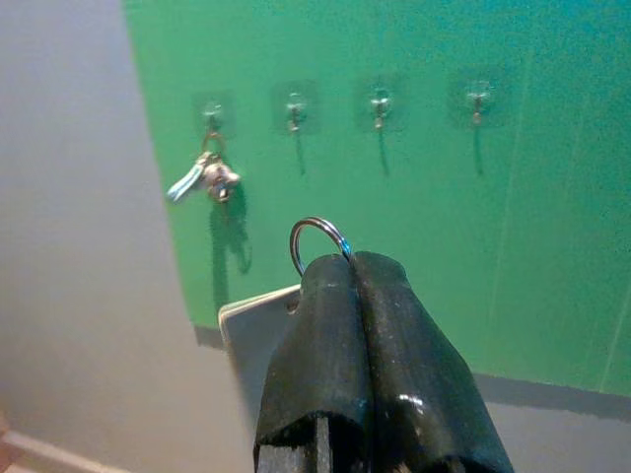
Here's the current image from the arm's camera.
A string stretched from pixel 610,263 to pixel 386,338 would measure 16.3 inches.
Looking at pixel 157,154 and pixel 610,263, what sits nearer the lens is pixel 610,263.
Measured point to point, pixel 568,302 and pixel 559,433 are 7.8 inches apart.
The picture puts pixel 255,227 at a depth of 18.8 inches.
